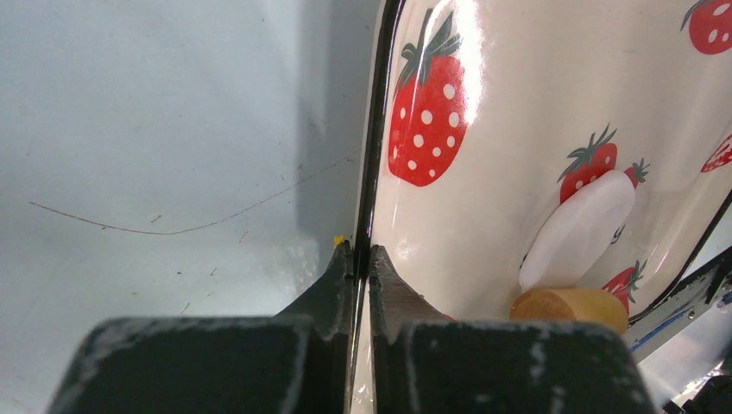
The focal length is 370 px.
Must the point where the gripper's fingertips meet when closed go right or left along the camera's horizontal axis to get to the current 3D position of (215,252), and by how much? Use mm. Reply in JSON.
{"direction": "left", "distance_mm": 53}

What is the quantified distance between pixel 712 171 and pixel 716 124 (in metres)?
0.054

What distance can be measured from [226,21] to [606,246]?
0.275 metres

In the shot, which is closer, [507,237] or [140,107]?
[140,107]

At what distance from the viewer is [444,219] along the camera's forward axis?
0.577 ft

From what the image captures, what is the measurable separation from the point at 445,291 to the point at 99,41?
18.1 cm

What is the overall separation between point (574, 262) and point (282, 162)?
8.47 inches

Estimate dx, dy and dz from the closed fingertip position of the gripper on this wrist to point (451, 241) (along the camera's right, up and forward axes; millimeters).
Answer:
(43, 2, 37)

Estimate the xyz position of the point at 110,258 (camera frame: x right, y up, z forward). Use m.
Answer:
(-0.081, -0.016, 0.115)

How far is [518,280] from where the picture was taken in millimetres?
237

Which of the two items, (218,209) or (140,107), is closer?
(140,107)

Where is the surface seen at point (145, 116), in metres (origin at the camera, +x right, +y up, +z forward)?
(-0.062, 0.025, 0.101)

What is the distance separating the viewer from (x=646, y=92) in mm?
203

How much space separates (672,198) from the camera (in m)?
0.289

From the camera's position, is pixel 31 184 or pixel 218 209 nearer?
pixel 31 184

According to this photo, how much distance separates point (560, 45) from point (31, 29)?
17.5 cm

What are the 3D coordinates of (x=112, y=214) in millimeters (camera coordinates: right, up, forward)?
(-76, -2, 110)

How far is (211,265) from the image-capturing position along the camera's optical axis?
5.23 inches

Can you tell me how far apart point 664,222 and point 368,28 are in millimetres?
316

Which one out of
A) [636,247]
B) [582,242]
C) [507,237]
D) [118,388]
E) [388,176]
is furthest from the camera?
[636,247]

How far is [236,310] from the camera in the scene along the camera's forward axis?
14.8cm

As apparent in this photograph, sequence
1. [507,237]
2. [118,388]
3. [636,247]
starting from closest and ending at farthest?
[118,388] → [507,237] → [636,247]

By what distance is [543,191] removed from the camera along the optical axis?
202mm

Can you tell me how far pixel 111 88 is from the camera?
0.312 ft

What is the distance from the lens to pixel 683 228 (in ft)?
1.079

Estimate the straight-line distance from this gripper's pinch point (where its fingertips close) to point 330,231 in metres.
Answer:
0.017

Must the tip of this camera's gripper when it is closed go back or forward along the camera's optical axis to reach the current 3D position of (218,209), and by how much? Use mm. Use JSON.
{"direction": "back", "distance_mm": 25}
